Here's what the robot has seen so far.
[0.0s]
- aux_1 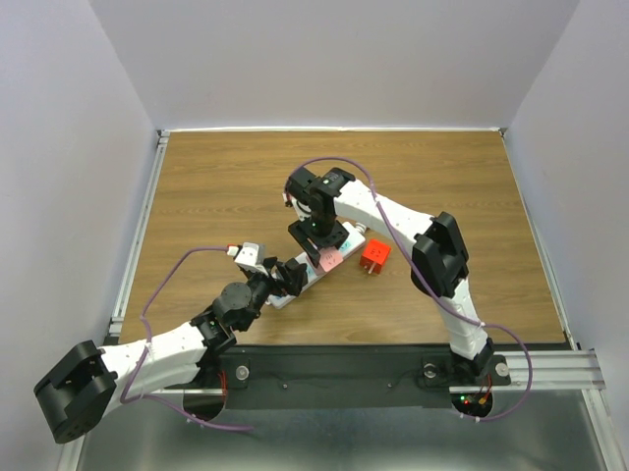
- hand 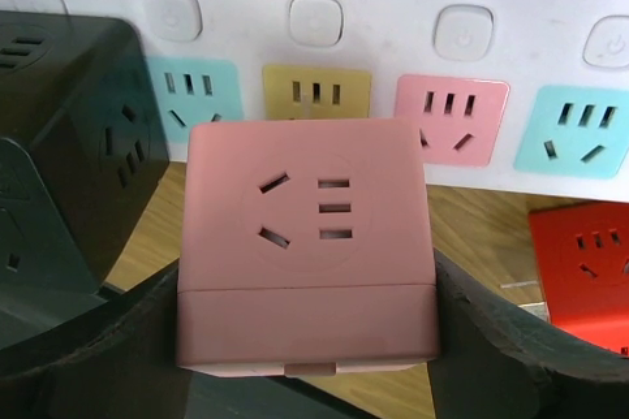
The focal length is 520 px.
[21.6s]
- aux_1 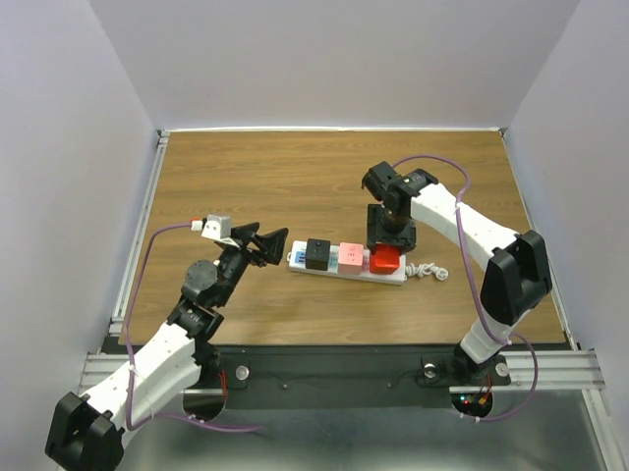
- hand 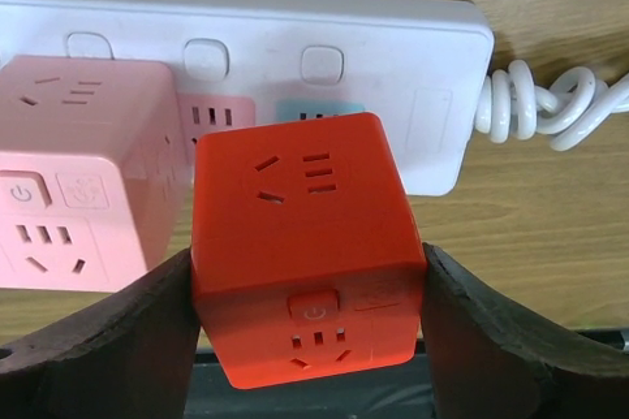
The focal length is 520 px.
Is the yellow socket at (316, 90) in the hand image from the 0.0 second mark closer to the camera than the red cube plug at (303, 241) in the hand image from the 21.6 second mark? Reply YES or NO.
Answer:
NO
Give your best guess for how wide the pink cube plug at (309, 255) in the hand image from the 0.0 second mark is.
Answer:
5.8 centimetres
